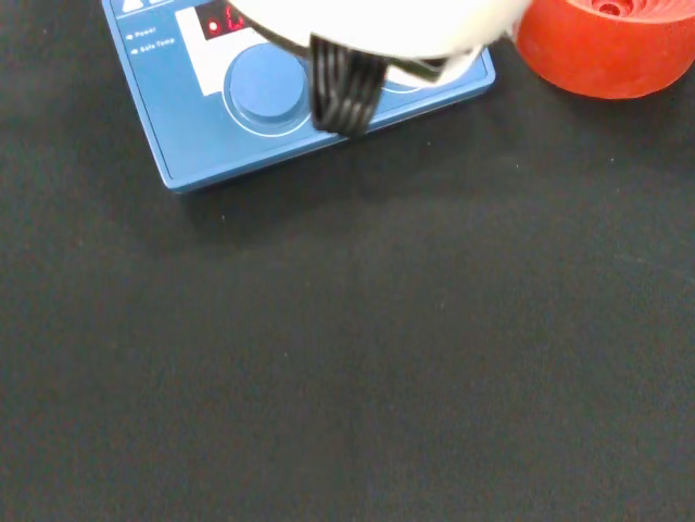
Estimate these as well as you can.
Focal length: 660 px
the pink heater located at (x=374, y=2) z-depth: can't see any pink heater
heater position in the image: (x=285, y=91)
